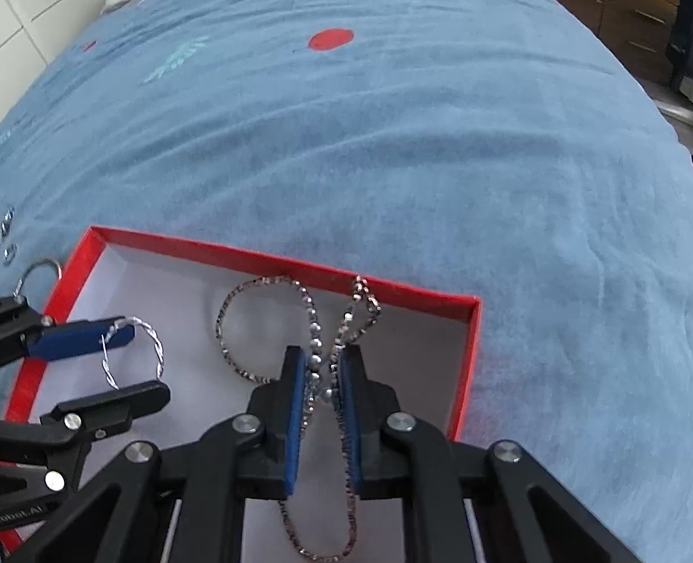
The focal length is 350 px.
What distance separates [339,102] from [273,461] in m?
0.211

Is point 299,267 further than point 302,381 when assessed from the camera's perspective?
Yes

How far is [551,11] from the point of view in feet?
0.952

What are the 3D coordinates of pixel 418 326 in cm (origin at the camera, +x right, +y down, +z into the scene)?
(2.8, 1.8, 13.3)

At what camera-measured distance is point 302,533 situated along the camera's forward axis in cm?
10.9

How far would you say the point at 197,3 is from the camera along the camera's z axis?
1.445 ft

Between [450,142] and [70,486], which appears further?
[450,142]

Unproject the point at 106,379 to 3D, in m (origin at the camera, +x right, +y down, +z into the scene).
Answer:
(-0.129, 0.056, 0.152)

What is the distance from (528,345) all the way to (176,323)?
16.1 centimetres

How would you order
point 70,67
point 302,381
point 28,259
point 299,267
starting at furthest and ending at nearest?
point 70,67, point 28,259, point 299,267, point 302,381

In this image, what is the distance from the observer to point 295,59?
0.257 meters

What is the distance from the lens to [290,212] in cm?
17.6

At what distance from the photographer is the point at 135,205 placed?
20.3 cm

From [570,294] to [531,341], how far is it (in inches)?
1.18

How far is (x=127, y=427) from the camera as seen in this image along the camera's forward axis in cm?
11.1

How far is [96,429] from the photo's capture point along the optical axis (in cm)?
9.9

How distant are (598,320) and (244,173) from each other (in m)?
0.203

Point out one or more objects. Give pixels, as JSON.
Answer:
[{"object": "beaded silver chain", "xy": [271, 331]}]
